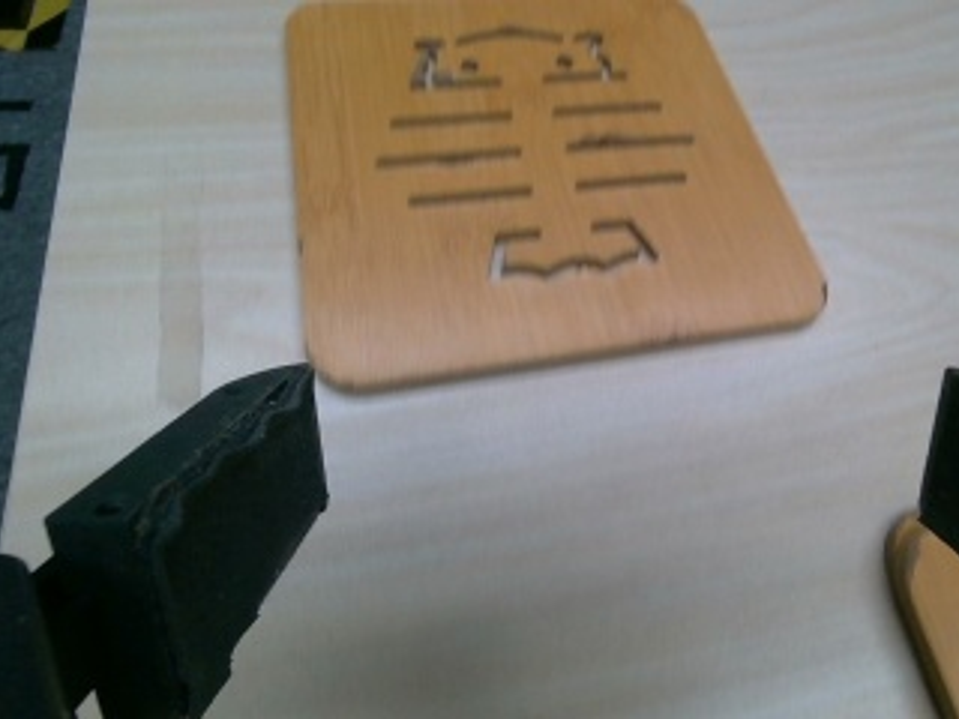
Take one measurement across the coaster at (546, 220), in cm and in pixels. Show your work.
Actual size ≈ 14.3 cm
Opposite edges: (297, 200), (769, 167)
Size in pixels = sqrt((769 - 297)^2 + (200 - 167)^2) = 473 px
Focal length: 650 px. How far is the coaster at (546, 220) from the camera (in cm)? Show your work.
Depth = focal length * actual size / size in pixels = 650 * 14.3 / 473 = 19.7 cm
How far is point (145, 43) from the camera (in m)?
0.199
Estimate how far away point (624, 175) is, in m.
0.198
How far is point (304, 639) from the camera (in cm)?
12.9
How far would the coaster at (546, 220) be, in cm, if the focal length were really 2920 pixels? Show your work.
Depth = focal length * actual size / size in pixels = 2920 * 14.3 / 473 = 88.3 cm
